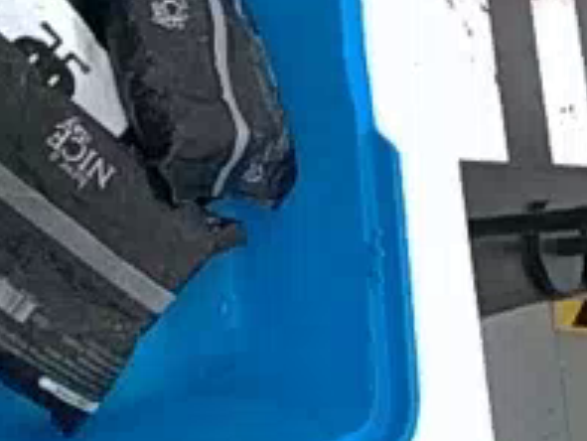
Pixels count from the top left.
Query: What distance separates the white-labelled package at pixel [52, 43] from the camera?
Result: 0.20 meters
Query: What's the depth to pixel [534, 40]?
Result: 2.41 meters
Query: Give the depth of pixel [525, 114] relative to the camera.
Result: 2.30 meters
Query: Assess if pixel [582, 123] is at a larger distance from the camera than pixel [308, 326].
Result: Yes
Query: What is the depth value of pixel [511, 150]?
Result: 2.20 meters
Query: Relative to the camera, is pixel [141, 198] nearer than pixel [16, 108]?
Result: No
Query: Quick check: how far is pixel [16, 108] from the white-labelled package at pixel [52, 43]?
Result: 0.04 meters
